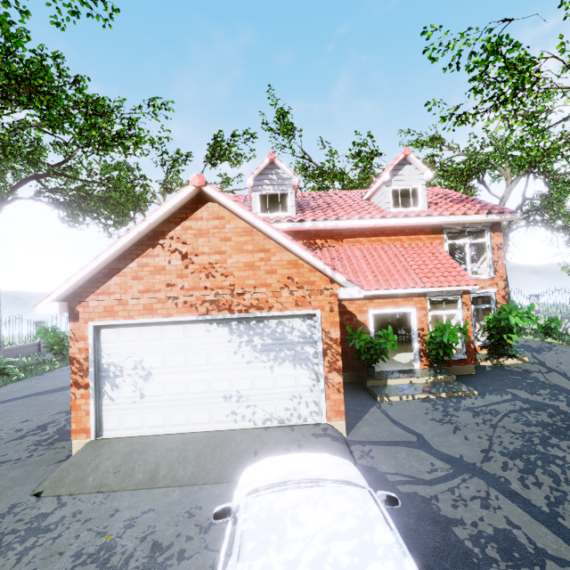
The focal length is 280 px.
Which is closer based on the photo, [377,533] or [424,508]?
[377,533]

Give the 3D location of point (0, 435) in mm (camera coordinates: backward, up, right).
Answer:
(-7480, -3939, -7469)

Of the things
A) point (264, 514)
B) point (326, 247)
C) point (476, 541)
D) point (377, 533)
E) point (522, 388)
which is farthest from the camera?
point (326, 247)

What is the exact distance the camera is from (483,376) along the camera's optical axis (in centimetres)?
1032

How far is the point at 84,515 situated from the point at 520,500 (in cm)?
667

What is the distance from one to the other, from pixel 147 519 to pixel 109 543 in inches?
20.3

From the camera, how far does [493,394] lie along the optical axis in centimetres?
848

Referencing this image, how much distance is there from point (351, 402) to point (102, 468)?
246 inches

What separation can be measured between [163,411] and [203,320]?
87.6 inches

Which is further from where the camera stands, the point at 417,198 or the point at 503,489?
the point at 417,198

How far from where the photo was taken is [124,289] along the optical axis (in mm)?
6387

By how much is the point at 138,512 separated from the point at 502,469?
20.1 feet

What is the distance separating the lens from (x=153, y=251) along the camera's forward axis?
254 inches

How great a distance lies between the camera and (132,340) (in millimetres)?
6453

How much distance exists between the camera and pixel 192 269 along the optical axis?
6.47 m

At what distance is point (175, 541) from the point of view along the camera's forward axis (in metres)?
3.85

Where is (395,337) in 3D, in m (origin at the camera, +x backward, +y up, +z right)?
(-9.30, -1.73, 3.62)

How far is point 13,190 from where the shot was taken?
41.7 feet

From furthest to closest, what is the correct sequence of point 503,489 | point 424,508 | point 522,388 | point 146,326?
point 522,388 → point 146,326 → point 503,489 → point 424,508

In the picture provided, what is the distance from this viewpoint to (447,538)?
3.69 m

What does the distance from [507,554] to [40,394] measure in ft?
46.7

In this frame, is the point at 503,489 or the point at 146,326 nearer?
the point at 503,489

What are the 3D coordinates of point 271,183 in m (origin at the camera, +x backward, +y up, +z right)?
(-12.70, 4.55, -0.62)
